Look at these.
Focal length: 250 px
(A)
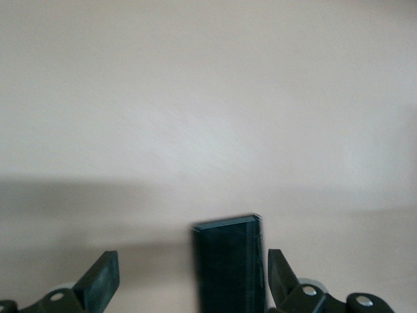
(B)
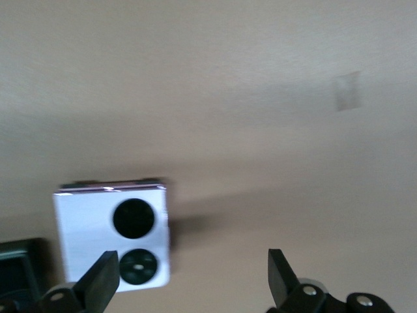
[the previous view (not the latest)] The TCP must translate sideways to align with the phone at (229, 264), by 2.9 cm to the right.
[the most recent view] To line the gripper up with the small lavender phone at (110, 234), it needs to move 6.3 cm to the left.
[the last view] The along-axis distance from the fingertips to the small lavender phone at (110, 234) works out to 2.1 cm.
